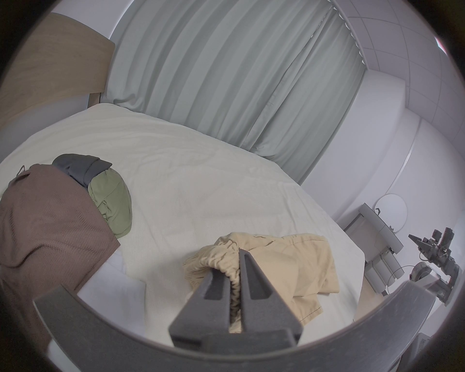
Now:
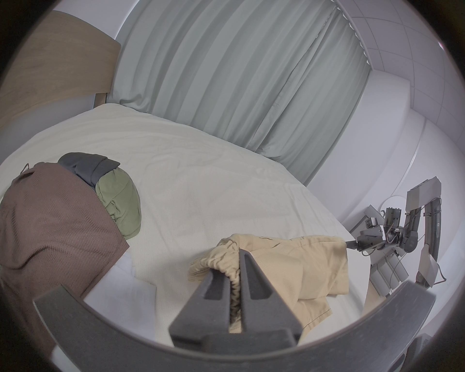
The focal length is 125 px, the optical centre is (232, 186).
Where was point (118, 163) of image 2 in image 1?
[110, 164]
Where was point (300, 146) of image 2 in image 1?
[294, 145]
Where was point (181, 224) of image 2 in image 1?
[171, 223]
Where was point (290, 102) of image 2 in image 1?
[284, 101]
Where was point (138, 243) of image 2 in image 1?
[128, 241]
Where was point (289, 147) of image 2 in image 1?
[283, 146]
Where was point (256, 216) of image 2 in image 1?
[247, 215]
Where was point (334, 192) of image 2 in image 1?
[328, 191]
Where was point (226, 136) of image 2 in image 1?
[220, 136]
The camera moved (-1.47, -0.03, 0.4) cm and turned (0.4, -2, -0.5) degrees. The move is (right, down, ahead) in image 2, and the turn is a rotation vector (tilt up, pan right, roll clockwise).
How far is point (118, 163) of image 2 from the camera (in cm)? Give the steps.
Same point in image 1: (110, 164)
Lens distortion: too large to triangulate
Depth: about 23.1 cm
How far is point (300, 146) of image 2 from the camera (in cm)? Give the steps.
Same point in image 1: (294, 145)
Lens distortion: too large to triangulate
Depth: about 148.9 cm
